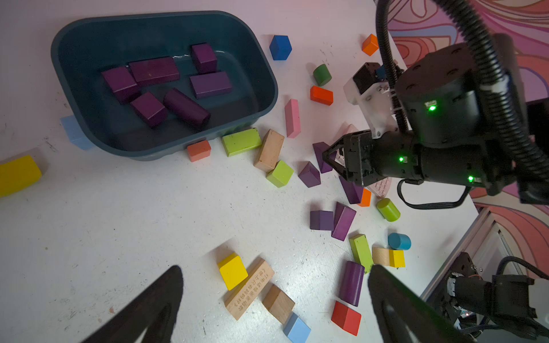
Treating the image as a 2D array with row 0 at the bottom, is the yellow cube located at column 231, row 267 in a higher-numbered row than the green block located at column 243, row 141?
no

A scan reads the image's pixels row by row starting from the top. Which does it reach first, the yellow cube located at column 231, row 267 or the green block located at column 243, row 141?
the green block

